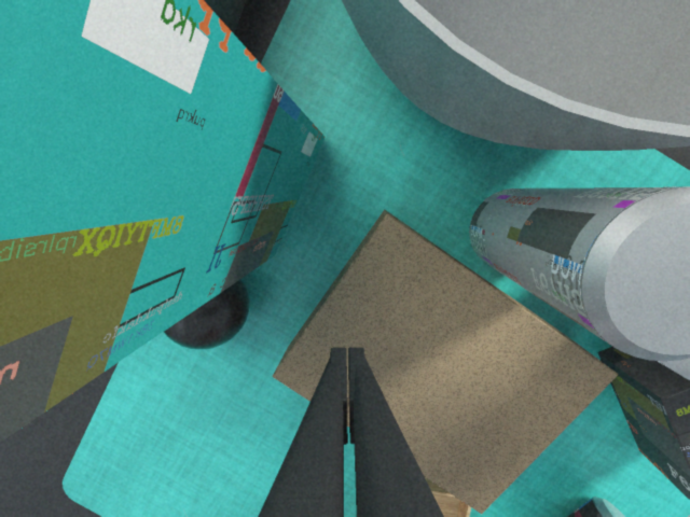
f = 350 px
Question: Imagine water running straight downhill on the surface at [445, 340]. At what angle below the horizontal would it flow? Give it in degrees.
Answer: 0 degrees

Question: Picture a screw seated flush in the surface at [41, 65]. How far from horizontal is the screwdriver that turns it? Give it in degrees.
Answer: 0 degrees

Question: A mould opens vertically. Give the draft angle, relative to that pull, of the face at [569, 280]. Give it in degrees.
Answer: 0 degrees

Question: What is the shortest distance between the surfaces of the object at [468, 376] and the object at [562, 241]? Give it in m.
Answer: 0.009 meters

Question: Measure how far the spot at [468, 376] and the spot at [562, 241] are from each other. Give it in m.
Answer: 0.114 meters

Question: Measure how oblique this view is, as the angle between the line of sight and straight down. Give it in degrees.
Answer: 12 degrees

